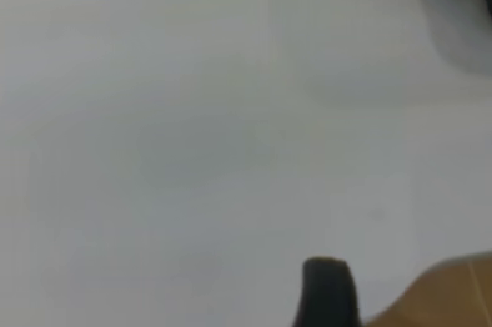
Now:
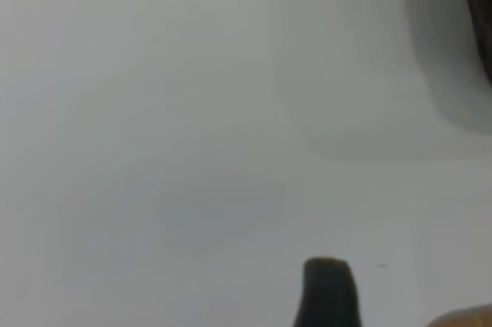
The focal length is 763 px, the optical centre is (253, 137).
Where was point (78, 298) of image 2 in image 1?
[67, 243]
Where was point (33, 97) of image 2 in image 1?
[16, 34]
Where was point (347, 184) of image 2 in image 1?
[343, 127]
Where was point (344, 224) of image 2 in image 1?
[338, 169]
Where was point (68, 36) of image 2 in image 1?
out of view
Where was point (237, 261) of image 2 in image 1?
[230, 206]
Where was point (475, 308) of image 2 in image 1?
[470, 255]
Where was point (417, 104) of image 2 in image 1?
[417, 44]
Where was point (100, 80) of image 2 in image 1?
[86, 16]
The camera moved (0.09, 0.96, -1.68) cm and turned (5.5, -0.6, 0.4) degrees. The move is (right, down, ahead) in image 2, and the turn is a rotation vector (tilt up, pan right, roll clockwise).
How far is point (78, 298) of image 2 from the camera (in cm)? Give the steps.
Same point in image 1: (67, 243)
Lens distortion: small
Without the rotation = (67, 243) rotated by (-5.5, 0.6, -0.4) degrees = (73, 320)
Parallax in y = 320 − 298 = 22 px
Pixels from centre = 320 − 137 = 183 px
Depth = (focal length × move down − pixels from centre × move ahead) ÷ parallax = (763 × 0.96 − 183 × (-1.68)) ÷ 22 = (732.48 − (-307.44)) ÷ 22 = 1039.92 ÷ 22 = 47.3 cm
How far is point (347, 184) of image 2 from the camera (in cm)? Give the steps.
Same point in image 1: (343, 127)
Lens distortion: small
Without the rotation = (343, 127) rotated by (-5.5, 0.6, -0.4) degrees = (352, 200)
Parallax in y = 200 − 184 = 16 px
Pixels from centre = 200 − 137 = 63 px
Depth = (focal length × move down − pixels from centre × move ahead) ÷ parallax = (763 × 0.96 − 63 × (-1.68)) ÷ 16 = (732.48 − (-105.84)) ÷ 16 = 838.32 ÷ 16 = 52.4 cm
